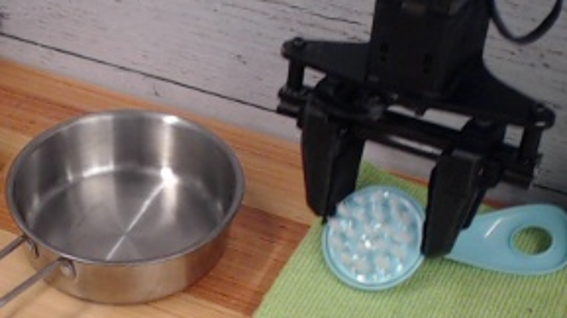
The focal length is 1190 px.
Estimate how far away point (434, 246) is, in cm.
45.4
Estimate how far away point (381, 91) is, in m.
0.429
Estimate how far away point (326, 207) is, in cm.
47.3
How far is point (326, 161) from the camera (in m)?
0.458
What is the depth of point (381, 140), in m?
0.450
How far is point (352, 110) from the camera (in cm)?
45.0
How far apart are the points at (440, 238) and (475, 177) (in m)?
0.032
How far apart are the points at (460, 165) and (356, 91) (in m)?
0.057
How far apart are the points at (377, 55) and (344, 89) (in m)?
0.028
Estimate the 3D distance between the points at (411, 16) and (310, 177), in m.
0.082
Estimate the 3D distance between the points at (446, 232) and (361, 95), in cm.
6.2
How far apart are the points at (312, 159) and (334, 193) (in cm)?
1.8
